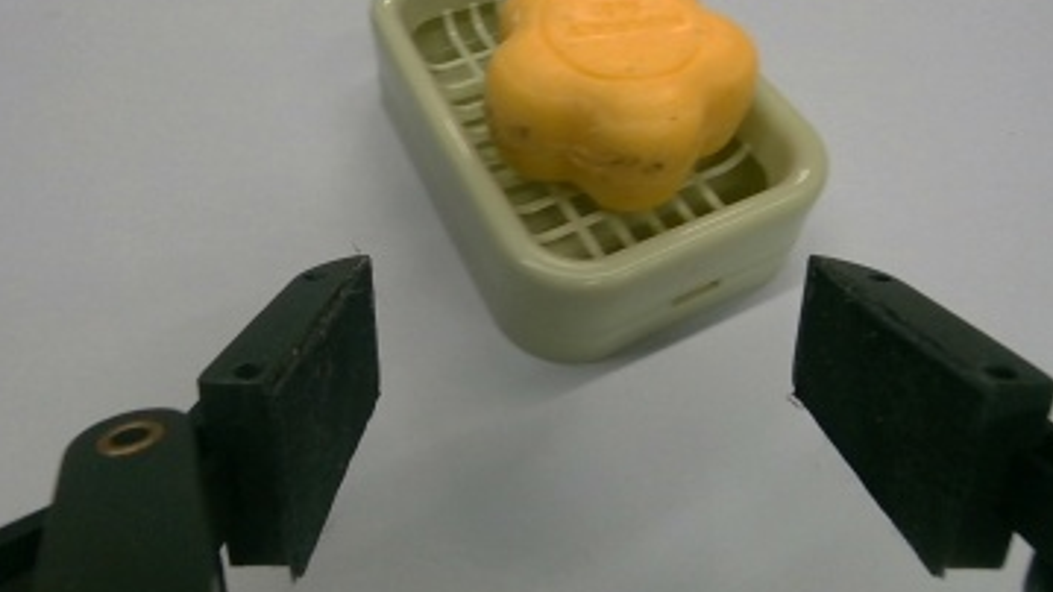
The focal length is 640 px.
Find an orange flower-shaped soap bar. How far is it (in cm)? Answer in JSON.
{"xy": [620, 83], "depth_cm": 13.3}
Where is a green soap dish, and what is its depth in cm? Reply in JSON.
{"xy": [591, 274], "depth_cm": 13.1}
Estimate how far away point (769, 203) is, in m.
0.141
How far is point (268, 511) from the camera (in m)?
0.068
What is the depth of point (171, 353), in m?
0.153
